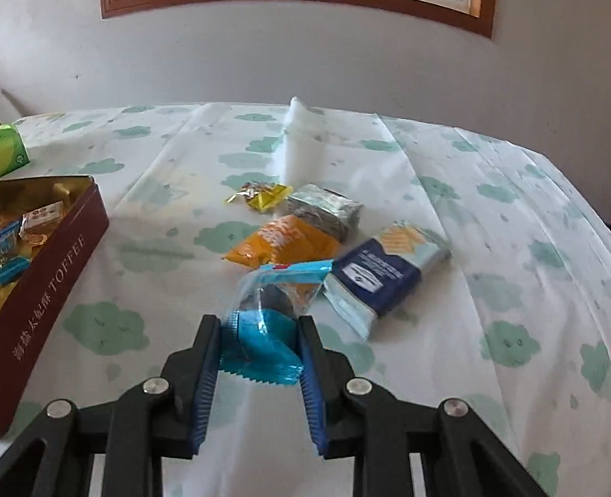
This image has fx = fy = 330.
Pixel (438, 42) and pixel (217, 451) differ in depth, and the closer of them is pixel (217, 451).
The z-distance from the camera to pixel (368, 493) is 5 centimetres.
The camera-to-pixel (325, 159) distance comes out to 40 centimetres.
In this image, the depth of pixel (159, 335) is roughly 20 centimetres.
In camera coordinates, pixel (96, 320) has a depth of 20 centimetres.
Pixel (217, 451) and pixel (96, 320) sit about 13 centimetres from each other.
